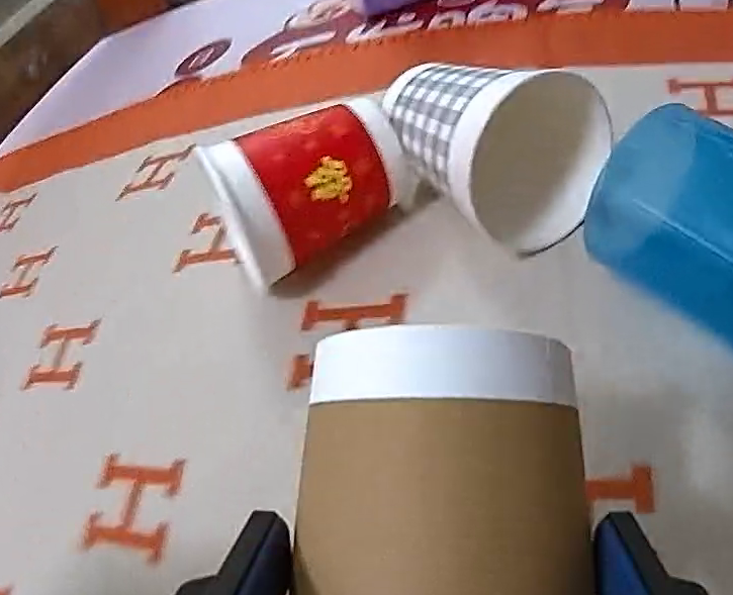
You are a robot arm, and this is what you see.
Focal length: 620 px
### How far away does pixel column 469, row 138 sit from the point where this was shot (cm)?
Approx. 20.6cm.

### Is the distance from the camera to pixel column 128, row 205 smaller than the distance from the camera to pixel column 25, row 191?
Yes.

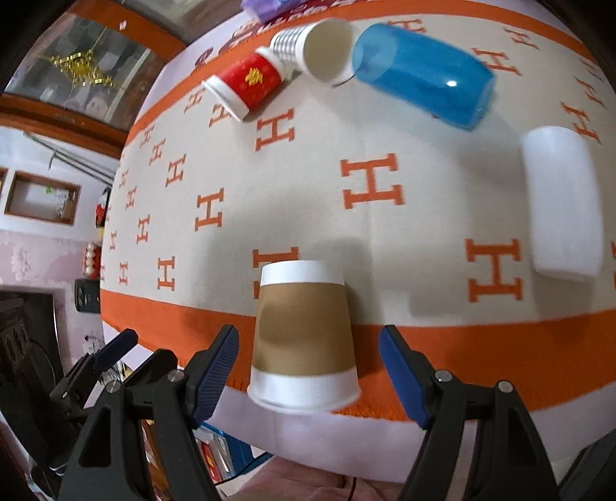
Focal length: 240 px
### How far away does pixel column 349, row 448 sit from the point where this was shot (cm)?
Approx. 15.4cm.

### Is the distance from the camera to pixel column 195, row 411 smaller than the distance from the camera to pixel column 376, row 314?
Yes.

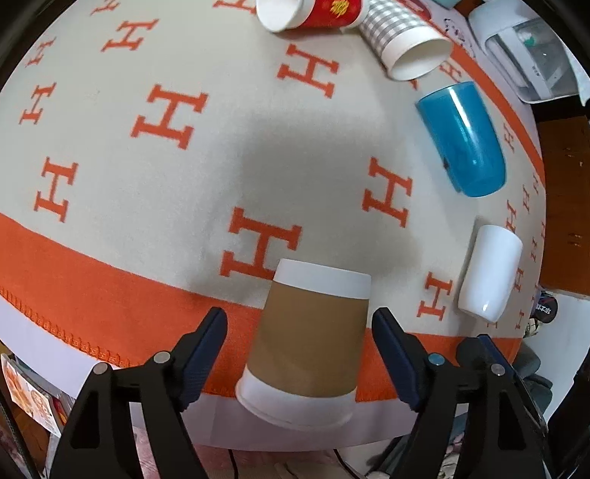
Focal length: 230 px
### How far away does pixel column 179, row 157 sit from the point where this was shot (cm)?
Approx. 12.8cm.

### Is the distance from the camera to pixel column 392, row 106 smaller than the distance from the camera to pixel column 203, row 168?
No.

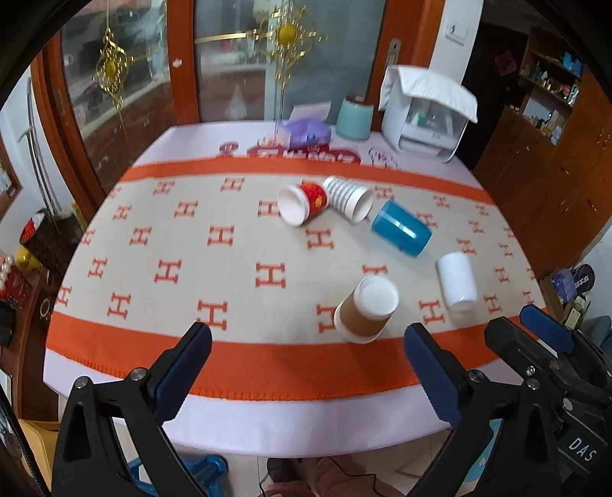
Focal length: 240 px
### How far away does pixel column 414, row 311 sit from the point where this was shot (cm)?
Approx. 33.9cm.

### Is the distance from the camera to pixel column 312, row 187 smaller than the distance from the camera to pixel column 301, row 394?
No.

